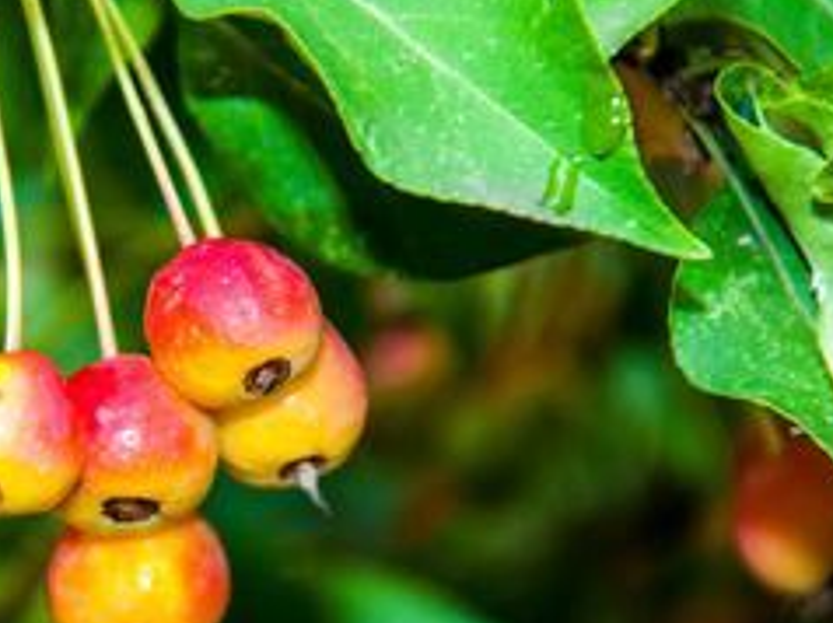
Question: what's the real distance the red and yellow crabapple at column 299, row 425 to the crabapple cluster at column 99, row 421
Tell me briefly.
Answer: Around 18 millimeters, point to point.

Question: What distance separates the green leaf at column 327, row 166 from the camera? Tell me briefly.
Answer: Around 246 millimeters.

